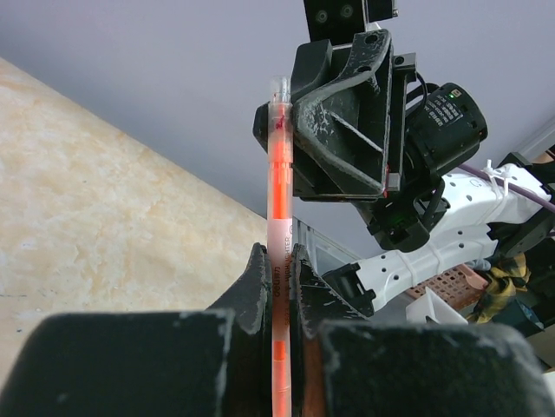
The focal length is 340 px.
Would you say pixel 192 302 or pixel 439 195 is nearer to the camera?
pixel 439 195

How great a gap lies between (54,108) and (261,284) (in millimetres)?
623

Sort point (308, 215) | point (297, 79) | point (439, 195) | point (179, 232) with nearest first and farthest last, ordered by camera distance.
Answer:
1. point (297, 79)
2. point (439, 195)
3. point (179, 232)
4. point (308, 215)

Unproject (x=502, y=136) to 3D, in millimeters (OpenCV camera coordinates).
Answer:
(450, -147, 684)

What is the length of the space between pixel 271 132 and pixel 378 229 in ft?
0.730

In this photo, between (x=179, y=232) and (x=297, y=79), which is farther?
(x=179, y=232)

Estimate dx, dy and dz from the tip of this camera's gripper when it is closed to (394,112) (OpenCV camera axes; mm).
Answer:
(70, -80, 63)

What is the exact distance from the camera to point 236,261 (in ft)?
1.930

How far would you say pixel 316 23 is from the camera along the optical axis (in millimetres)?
238

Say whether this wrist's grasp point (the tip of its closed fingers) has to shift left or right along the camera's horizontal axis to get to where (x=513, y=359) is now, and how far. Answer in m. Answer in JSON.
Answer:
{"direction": "right", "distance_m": 0.021}

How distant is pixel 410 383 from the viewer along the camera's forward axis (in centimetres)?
3.0

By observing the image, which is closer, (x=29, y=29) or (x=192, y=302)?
(x=192, y=302)

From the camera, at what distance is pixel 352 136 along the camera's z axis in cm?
16.7

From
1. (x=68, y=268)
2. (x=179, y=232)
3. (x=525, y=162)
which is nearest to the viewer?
(x=68, y=268)

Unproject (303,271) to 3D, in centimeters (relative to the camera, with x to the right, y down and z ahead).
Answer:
(0.7, 2.0, 11.0)

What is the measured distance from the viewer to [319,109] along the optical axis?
0.448ft

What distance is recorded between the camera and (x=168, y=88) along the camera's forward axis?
637 mm

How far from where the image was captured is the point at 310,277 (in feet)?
0.345

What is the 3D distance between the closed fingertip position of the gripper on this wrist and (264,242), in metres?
0.531

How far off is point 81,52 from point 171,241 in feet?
1.280

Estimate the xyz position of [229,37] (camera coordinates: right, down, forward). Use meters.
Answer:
(-0.092, -0.298, 0.587)

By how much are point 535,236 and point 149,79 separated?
2.196 feet

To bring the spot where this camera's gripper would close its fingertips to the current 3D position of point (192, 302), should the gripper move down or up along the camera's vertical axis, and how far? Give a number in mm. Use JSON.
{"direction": "down", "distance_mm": 112}

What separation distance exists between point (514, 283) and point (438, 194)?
0.696 meters

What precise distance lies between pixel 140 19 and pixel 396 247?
1.848 ft

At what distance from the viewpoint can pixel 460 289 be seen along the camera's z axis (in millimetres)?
849

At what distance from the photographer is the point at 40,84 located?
575mm
